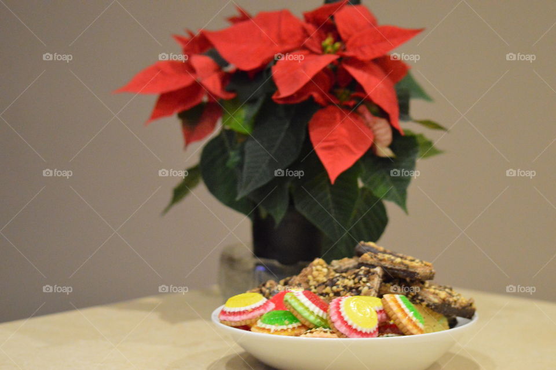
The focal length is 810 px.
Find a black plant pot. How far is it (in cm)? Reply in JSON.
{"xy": [286, 238], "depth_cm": 94.1}
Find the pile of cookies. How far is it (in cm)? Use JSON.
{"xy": [351, 299], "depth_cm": 70.2}
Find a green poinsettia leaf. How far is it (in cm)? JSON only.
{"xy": [274, 142], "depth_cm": 90.5}
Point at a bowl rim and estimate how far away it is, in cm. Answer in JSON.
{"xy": [303, 339], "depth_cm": 68.3}
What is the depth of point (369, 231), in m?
0.932
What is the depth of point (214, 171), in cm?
95.7
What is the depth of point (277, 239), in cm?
94.5
